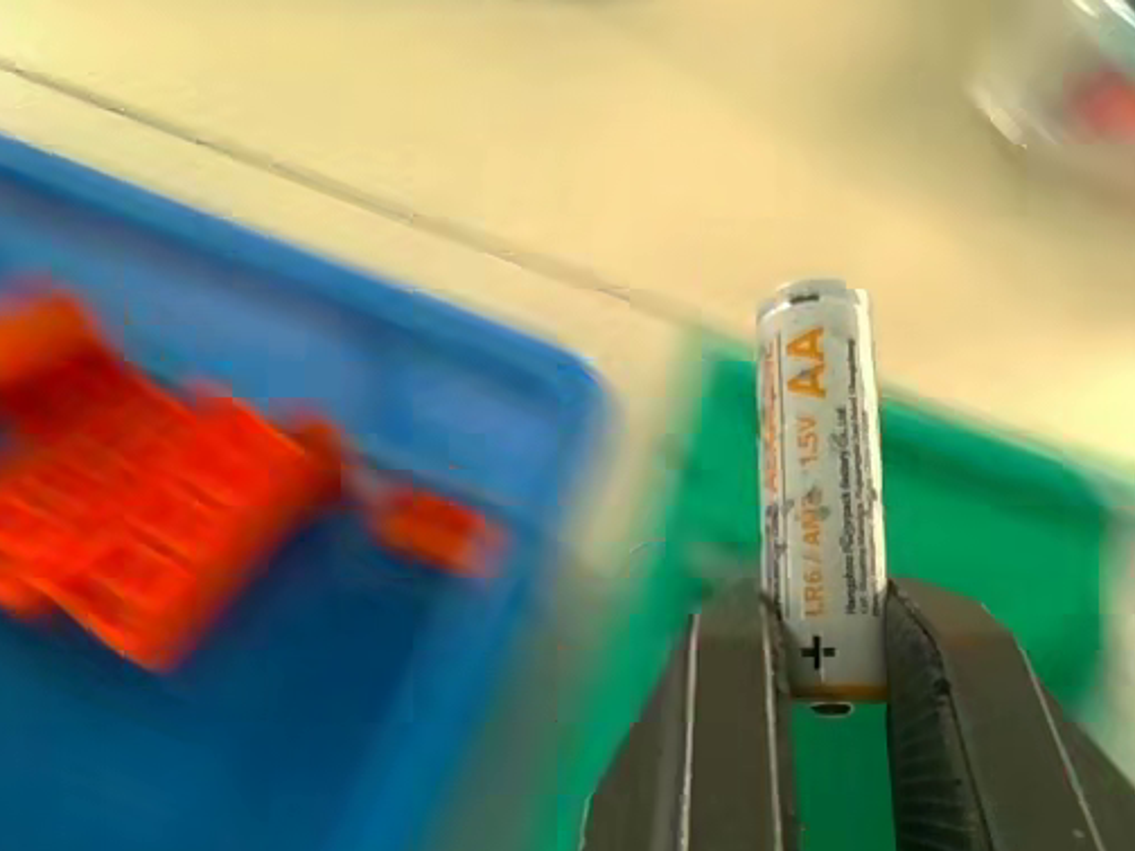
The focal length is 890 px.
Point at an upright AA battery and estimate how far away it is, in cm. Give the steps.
Position in the image: (815, 484)
Edges: (761, 493), (881, 490)
Size in pixels = sqrt((881 - 761)**2 + (493 - 490)**2) = 120 px
Real size ~ 1.3 cm
Distance = focal length * real size / size in pixels = 890 * 1.3 / 120 = 9.6 cm
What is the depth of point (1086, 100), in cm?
28.9
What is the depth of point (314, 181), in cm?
27.8
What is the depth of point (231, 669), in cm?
19.8
